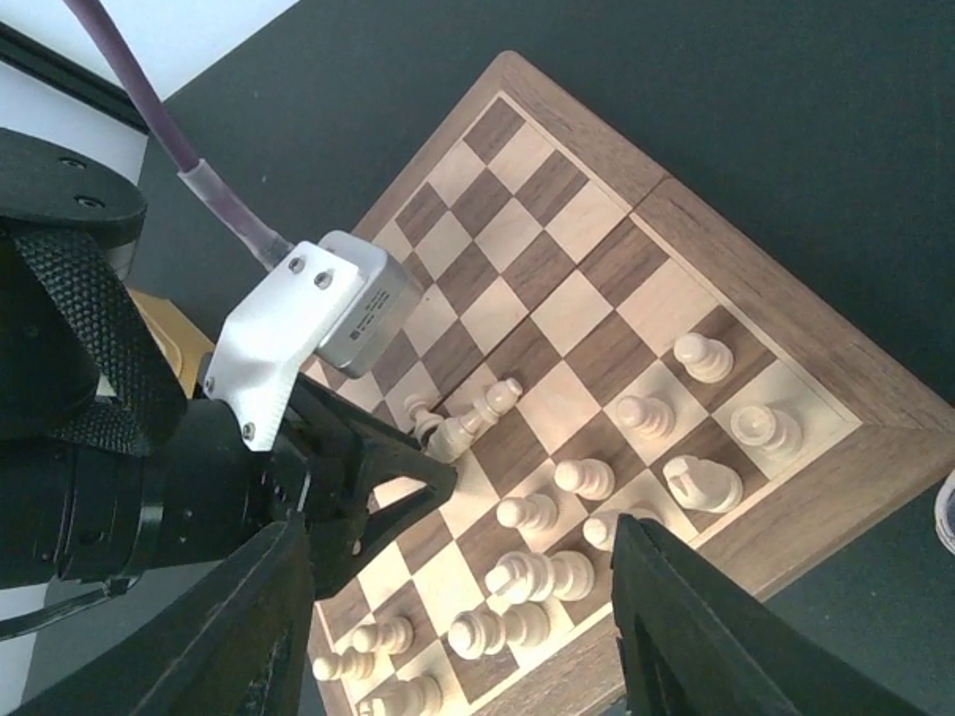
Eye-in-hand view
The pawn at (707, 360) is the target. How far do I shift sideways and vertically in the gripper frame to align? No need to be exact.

88mm right / 29mm down

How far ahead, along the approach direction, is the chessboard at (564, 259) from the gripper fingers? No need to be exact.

200mm

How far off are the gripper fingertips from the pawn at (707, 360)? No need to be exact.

153mm

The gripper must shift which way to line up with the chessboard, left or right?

Right

